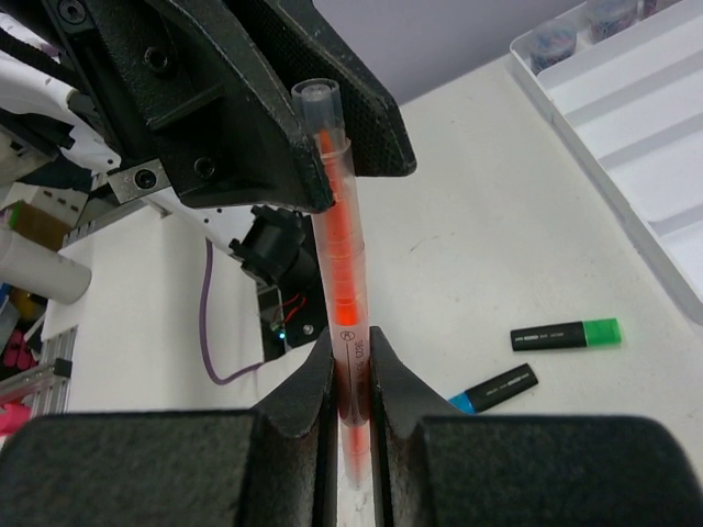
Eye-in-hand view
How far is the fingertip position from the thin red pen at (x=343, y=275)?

5.2 centimeters

